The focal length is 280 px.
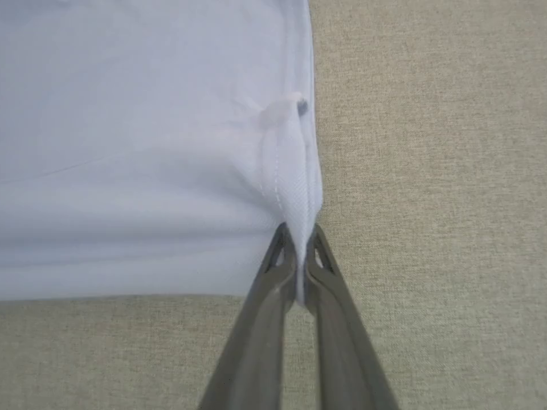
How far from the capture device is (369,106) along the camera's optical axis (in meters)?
0.171

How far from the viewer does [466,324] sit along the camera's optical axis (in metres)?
0.133

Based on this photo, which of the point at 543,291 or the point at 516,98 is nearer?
the point at 543,291

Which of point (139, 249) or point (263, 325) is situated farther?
point (139, 249)

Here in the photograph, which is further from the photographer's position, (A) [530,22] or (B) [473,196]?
(A) [530,22]

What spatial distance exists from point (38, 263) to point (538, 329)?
0.926 ft

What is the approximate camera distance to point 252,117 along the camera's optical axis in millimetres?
173

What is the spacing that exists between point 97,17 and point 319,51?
0.177m

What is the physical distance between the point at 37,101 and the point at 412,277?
0.915 feet

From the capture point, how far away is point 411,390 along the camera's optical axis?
0.131 meters

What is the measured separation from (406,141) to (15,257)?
0.250 m

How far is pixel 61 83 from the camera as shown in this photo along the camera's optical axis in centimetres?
20.9

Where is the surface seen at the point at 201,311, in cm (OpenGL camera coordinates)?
(-3.9, -5.9, -15.7)

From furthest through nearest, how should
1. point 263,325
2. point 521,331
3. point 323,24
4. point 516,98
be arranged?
1. point 323,24
2. point 516,98
3. point 521,331
4. point 263,325

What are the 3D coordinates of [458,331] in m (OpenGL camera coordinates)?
(0.092, -0.063, -0.133)

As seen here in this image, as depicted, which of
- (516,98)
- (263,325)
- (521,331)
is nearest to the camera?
(263,325)

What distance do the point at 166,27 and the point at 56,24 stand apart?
0.325ft

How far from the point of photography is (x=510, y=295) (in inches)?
5.25

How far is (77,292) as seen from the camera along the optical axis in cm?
17.0

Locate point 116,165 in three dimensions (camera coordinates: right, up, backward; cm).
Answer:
(-9.8, 2.4, -18.0)

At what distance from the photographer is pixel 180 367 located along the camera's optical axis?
15.3 cm

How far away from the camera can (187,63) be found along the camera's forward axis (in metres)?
0.195

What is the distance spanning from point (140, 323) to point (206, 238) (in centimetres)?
6.1
